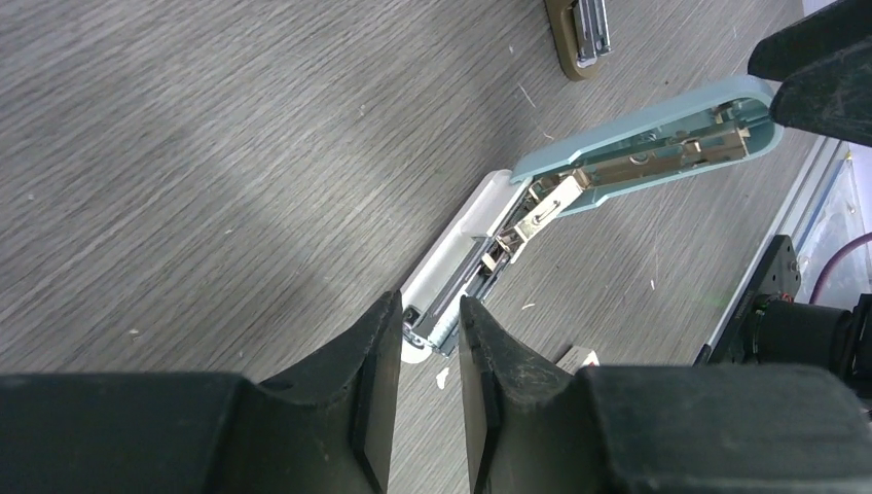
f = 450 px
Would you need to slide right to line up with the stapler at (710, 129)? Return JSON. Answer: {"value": true}
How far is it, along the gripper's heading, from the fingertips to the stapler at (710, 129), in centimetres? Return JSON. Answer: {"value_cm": 5.1}
